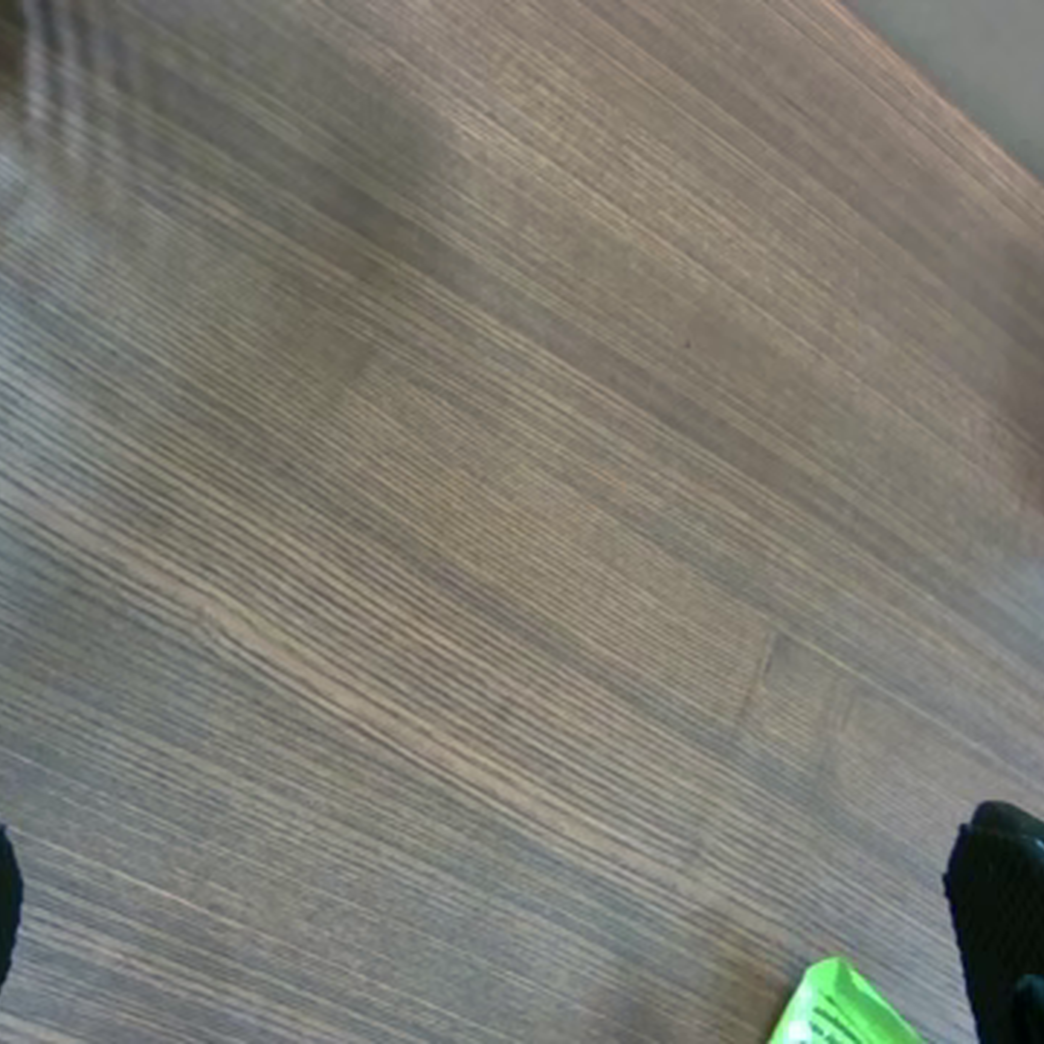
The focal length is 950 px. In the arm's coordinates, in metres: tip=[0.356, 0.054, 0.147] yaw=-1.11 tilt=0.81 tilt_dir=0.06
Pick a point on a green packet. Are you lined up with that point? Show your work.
Green packet: pixel (839, 996)
Going straight down, the gripper lands at: (237, 815)
Gap right in the picture ≈ 0.173 m
Gap up in the picture ≈ -0.050 m
Picture right, in the arm's axes = (cos(yaw), sin(yaw)) = (cos(-1.11), sin(-1.11)) = (0.445, -0.896)
Picture up, in the arm's axes = (-sin(yaw), cos(yaw)) = (0.896, 0.445)
Move = gap right · picture right + gap up · picture up = 0.173 · (0.445, -0.896) + (-0.050) · (0.896, 0.445) = (0.032, -0.177) m
New position = tip + move = (0.356, 0.054) + (0.032, -0.177) = (0.388, -0.123) m
Length of the move = √(0.032² + (-0.177)²) = 0.180 m
Lined up (within 0.02 m)? 0.180 ≥ 0.02, so no
